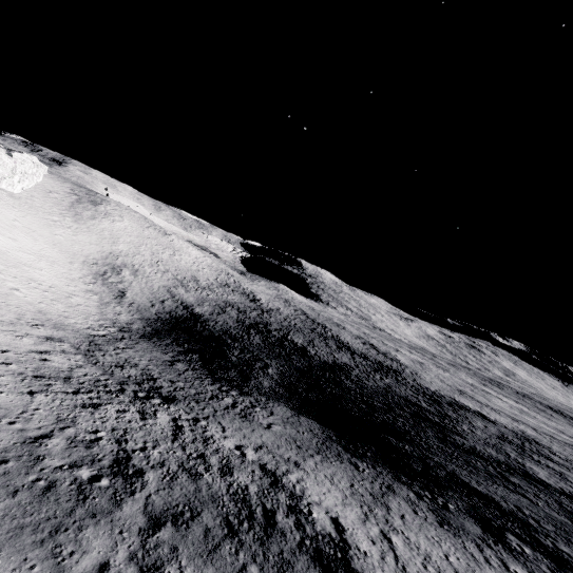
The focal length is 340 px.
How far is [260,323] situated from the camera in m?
79.2

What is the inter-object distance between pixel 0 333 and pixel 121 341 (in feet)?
60.3

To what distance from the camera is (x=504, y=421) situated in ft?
211

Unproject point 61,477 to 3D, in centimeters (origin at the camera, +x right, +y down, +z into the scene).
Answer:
(-847, 723, 1218)

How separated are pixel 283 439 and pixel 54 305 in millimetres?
36988

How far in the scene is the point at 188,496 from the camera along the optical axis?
46.6 feet

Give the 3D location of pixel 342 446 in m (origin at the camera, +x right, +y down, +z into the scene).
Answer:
(5.10, 14.84, 30.40)

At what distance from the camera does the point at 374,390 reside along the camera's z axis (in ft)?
181

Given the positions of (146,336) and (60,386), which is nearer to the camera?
(60,386)

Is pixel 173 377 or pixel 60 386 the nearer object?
pixel 60 386

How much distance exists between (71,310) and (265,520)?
44328mm

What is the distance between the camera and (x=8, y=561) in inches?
319

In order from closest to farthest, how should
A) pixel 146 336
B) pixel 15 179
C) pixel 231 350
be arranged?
pixel 146 336, pixel 231 350, pixel 15 179

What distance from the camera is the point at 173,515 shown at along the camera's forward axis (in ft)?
41.0

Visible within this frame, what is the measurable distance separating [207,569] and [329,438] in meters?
23.2

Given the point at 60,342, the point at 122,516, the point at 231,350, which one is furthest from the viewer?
the point at 231,350

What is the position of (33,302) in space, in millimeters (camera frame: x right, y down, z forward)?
(-31660, 2141, 41430)

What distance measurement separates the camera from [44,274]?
51.6 meters

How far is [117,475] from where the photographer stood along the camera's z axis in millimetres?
13771

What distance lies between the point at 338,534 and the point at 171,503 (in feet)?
26.4

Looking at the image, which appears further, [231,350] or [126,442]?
[231,350]

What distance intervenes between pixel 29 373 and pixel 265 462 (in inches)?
651

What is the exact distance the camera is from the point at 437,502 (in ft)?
77.4
